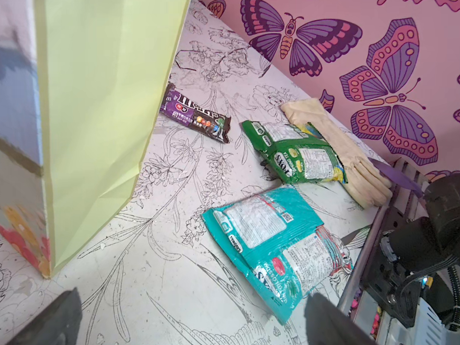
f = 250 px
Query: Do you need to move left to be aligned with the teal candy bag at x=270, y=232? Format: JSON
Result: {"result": false}
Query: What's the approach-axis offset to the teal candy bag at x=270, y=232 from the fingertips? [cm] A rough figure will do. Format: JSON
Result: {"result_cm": 17}
